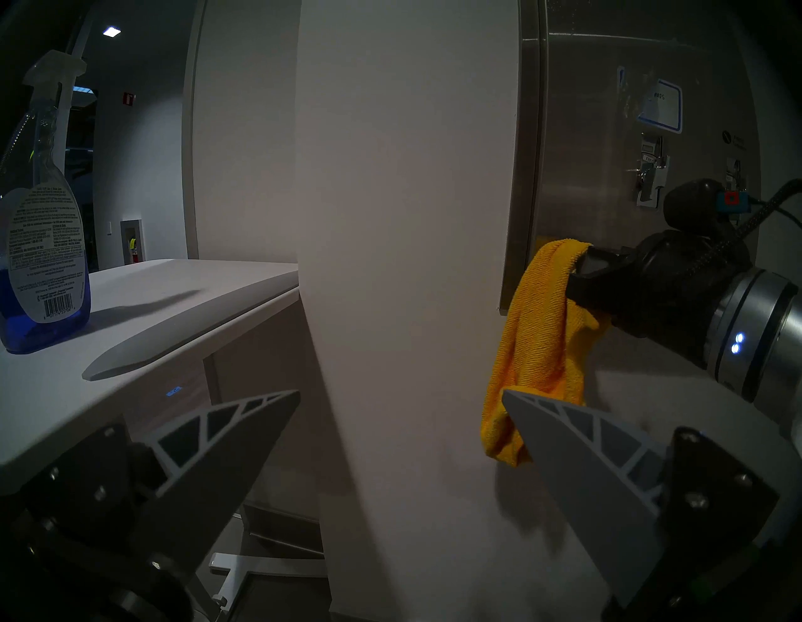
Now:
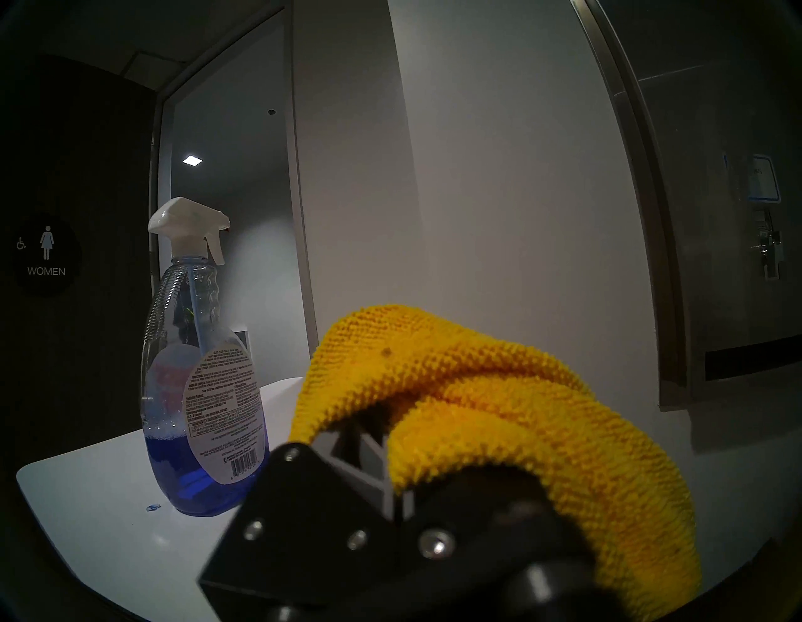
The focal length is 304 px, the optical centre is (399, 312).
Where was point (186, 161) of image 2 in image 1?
[105, 32]
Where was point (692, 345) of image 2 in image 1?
[532, 250]
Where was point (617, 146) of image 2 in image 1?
[508, 44]
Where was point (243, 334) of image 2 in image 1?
[138, 223]
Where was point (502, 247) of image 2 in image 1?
[371, 125]
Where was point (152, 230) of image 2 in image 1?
[23, 80]
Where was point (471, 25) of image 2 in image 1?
out of view
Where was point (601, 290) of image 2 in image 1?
[459, 186]
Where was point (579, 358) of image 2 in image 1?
[426, 252]
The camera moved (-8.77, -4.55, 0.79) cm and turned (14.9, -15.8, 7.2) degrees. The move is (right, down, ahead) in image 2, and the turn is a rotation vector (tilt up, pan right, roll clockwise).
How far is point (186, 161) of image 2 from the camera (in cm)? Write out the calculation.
Same point in image 1: (105, 32)
Lens distortion: too large to triangulate
Depth by eye ≈ 239.9 cm
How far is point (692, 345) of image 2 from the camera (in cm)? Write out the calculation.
Same point in image 1: (532, 250)
Lens distortion: too large to triangulate
Depth by eye ≈ 27.7 cm
